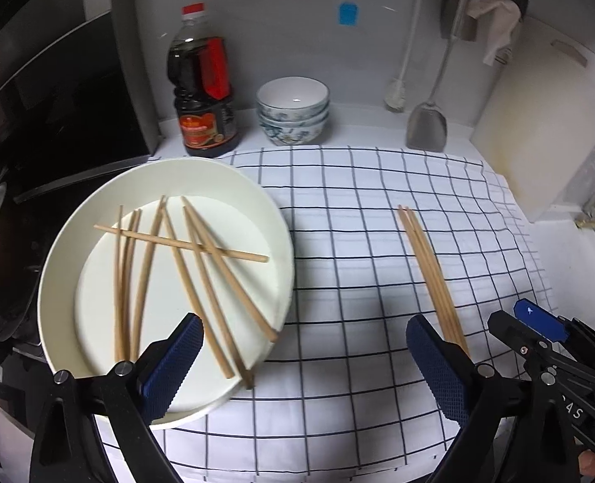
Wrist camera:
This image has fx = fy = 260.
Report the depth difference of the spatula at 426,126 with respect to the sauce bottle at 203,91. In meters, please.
About 0.073 m.
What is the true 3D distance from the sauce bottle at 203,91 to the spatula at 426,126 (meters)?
~0.380 m
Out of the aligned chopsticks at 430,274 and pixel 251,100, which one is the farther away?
I think pixel 251,100.
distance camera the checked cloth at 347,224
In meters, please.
Looks like 0.328 m.
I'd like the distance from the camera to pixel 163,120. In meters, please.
Depth: 0.415 m.
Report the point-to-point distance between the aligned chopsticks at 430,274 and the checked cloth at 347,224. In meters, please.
About 0.126 m, straight-line.
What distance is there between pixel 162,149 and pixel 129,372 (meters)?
About 0.462 m apart.
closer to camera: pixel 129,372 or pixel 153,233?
Pixel 129,372.
